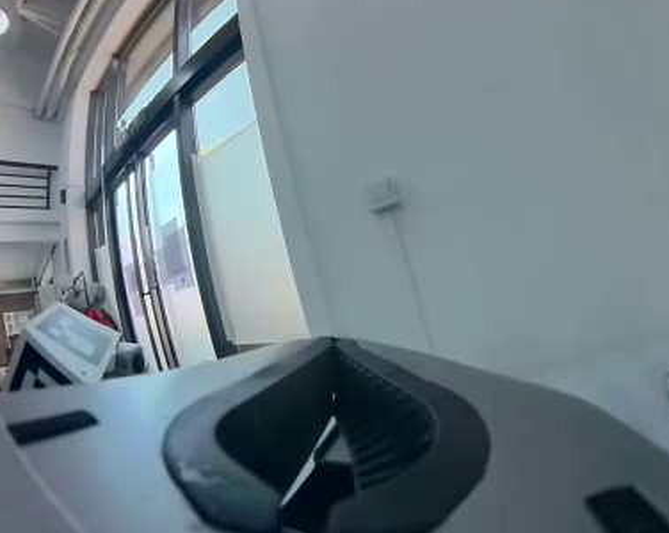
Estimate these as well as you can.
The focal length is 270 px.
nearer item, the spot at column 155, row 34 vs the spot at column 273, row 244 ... the spot at column 273, row 244
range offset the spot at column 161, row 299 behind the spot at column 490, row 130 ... 1.43 m
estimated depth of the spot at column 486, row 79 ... 0.56 m
